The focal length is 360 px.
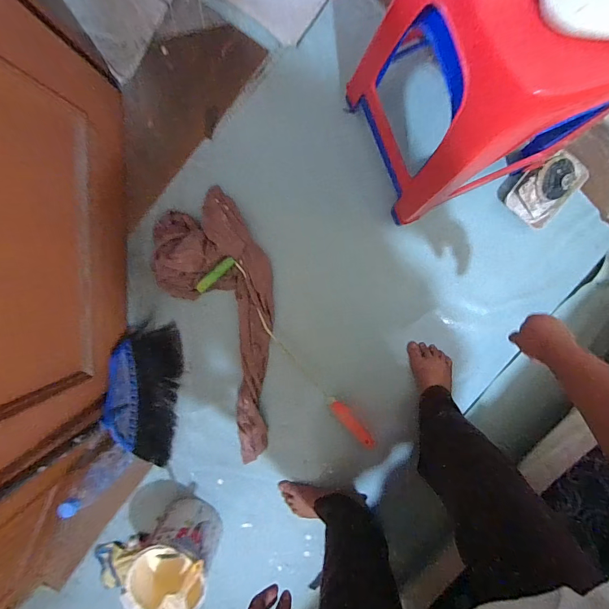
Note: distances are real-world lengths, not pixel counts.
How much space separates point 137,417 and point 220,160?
2.206 ft

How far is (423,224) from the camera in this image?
882 mm

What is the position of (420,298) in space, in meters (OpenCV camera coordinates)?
(0.302, -0.016, 0.935)

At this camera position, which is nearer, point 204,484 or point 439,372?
point 439,372

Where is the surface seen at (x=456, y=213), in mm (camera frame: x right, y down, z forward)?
(367, -221, 865)

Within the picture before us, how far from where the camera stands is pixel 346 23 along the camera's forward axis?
33.19 inches

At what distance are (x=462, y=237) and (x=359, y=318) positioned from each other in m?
0.328

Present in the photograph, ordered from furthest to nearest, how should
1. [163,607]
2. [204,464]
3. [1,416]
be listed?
[204,464] → [163,607] → [1,416]

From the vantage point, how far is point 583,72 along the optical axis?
37.7 centimetres

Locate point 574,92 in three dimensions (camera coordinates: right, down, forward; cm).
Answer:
(30.0, -23.6, 39.8)

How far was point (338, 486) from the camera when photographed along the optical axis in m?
0.964

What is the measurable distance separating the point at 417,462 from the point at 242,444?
1.518 feet

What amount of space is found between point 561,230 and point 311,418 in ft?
2.559

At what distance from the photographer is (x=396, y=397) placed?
3.175 ft

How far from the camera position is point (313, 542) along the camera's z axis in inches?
40.21

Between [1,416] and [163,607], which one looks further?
[163,607]

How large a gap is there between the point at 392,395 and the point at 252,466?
16.96 inches

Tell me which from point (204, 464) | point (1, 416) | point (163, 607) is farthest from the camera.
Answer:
point (204, 464)

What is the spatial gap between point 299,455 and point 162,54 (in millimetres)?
1080

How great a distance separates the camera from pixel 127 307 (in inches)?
36.39

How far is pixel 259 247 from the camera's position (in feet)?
2.966

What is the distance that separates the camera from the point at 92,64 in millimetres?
800
